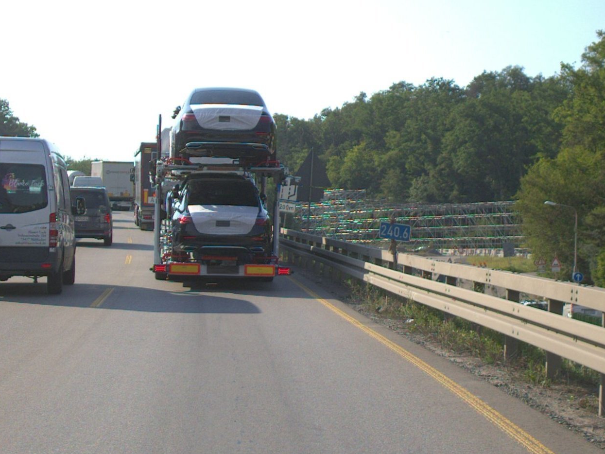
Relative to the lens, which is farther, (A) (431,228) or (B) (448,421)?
(A) (431,228)

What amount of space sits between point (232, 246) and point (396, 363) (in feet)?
45.4

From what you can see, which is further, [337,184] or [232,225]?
[337,184]

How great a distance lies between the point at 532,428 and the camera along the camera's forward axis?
1145 centimetres

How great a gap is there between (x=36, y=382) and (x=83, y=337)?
4623 mm

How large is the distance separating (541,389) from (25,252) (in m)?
14.0

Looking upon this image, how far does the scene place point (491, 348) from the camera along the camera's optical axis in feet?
57.6

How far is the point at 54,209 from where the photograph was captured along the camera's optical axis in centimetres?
2660

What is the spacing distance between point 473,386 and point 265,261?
17446 mm

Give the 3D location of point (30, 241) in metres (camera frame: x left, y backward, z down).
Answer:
(4.36, -26.53, 0.23)

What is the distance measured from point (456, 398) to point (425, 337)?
22.2 ft

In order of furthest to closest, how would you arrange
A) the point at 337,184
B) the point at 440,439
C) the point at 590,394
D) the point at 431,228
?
the point at 337,184 → the point at 431,228 → the point at 590,394 → the point at 440,439

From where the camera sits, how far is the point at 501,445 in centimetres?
1061

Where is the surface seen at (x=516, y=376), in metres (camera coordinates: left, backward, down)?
(-1.92, -15.05, 1.34)

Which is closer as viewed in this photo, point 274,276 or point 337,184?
point 274,276

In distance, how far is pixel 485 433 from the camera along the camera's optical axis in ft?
36.7

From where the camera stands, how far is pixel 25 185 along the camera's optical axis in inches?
1043

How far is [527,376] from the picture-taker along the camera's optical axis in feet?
49.2

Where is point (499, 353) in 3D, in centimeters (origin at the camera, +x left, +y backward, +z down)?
(-200, -1696, 128)

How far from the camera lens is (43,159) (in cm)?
2662

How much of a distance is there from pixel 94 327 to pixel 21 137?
284 inches

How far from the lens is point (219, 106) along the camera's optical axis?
1179 inches

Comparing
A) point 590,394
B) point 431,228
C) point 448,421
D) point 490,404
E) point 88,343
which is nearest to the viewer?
point 448,421
